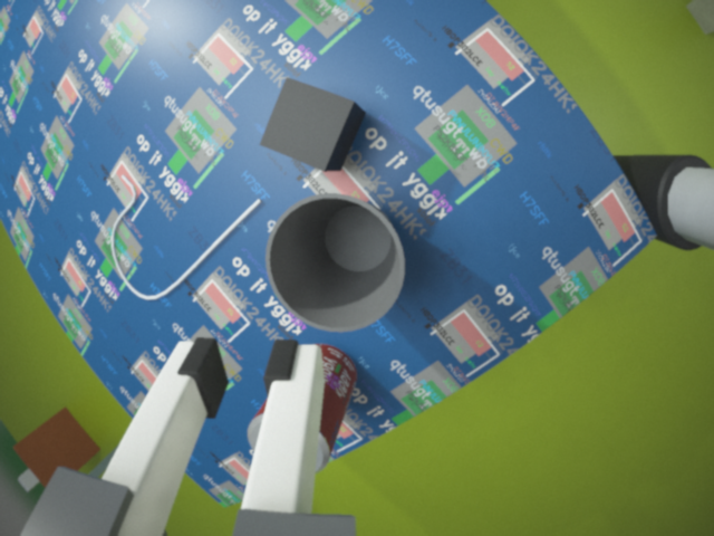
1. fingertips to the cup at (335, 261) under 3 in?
No.
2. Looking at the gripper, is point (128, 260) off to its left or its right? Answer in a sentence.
With the gripper as reference, point (128, 260) sits to the left.
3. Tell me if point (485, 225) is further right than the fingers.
Yes.
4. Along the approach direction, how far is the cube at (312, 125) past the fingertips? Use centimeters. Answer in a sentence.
The cube at (312, 125) lies ahead of the gripper tips, along the gripper axis, by 18.1 cm.
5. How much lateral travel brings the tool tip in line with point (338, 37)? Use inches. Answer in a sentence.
Seen from the wrist camera, point (338, 37) is offset from the fingertips by 0.7 in to the right.
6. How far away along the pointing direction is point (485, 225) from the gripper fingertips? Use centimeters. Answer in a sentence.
The gripper's remaining advance to be level with point (485, 225) is 19.8 cm.
